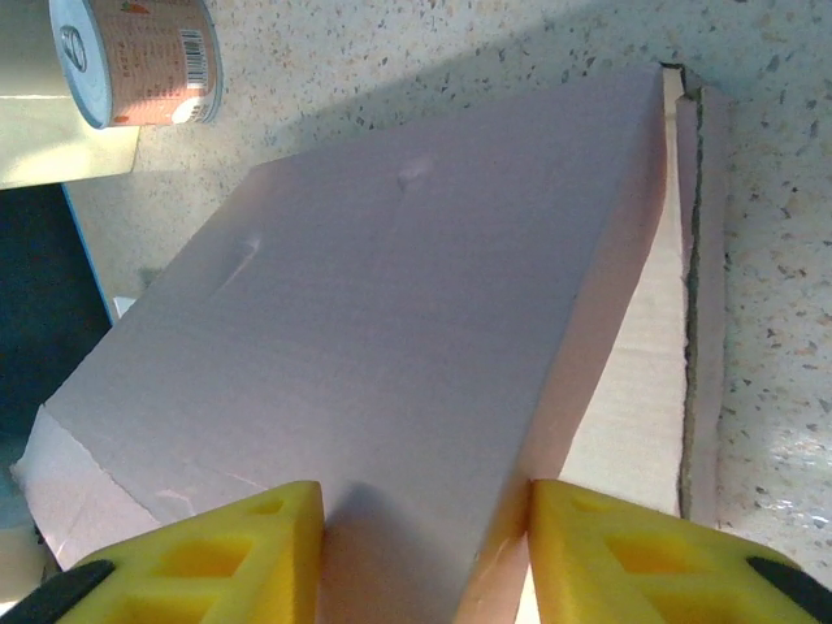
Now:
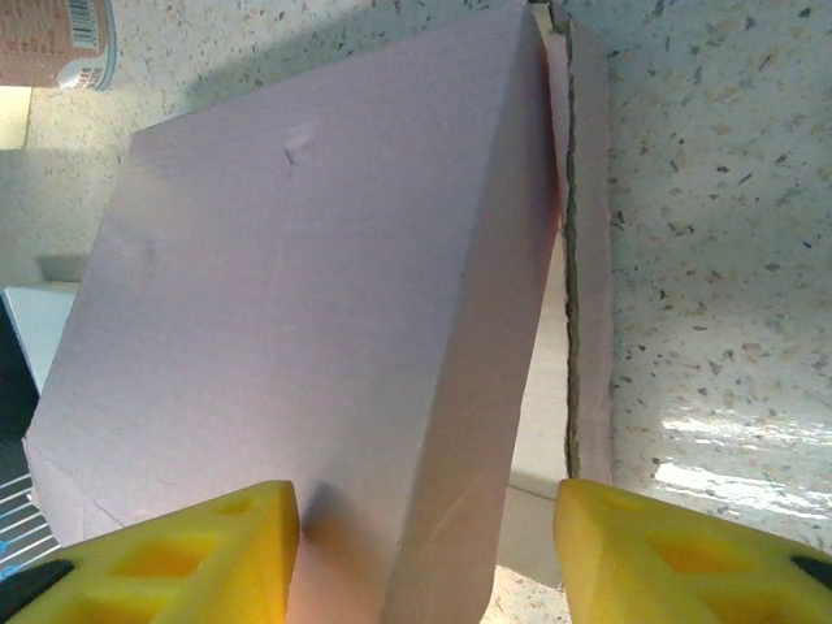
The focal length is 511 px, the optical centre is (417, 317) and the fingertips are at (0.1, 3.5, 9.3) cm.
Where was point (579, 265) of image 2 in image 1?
[699, 311]
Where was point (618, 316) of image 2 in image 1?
[725, 353]
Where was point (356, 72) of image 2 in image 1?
[481, 117]
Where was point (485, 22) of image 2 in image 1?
[617, 81]
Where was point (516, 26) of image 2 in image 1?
[649, 86]
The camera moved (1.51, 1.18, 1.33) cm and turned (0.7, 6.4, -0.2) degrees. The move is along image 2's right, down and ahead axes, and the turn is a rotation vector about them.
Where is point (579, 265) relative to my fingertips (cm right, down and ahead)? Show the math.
Match in image 1: (699, 311)
Lens distortion: small
Corrected for the turn = (699, 311) rotated by (-0.7, -6.4, 0.2) degrees = (629, 318)
Disparity in y = 318 - 265 = 53 px
Pixels from centre = 318 - 317 = 1 px
Depth = (focal length · move down - pixels from centre · move ahead) / disparity = (511 · 1.18 - 1 · 1.33) / 53 = (602.98 - 1.33) / 53 = 601.65 / 53 = 11.4 cm
Right of the camera = (x - centre x) · depth / focal length = (579 - 417) · 11.4 / 511 = 3.6 cm
Down from the camera = (y - centre y) · depth / focal length = (265 - 317) · 11.4 / 511 = -1.2 cm
From the fingertips = (right, down, depth) - fingertips = (3.6, -1.2, 11.4) - (0.1, 3.5, 9.3) = (3.5, -4.7, 2.1) cm
Between the fingers? no
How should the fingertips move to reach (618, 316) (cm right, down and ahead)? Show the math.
Match in image 1: (725, 353)
Lens distortion: small
Corrected for the turn = (725, 353) rotated by (-0.7, -6.4, 0.2) degrees = (652, 358)
Disparity in y = 358 - 316 = 42 px
Pixels from centre = 358 - 317 = 41 px
Depth = (focal length · move down - pixels from centre · move ahead) / disparity = (511 · 1.18 - 41 · 1.33) / 42 = (602.98 - 54.53) / 42 = 548.45 / 42 = 13.1 cm
Right of the camera = (x - centre x) · depth / focal length = (618 - 417) · 13.1 / 511 = 5.2 cm
Down from the camera = (y - centre y) · depth / focal length = (316 - 317) · 13.1 / 511 = 0.0 cm
From the fingertips = (right, down, depth) - fingertips = (5.2, 0.0, 13.1) - (0.1, 3.5, 9.3) = (5.1, -3.5, 3.8) cm
Between the fingers? no
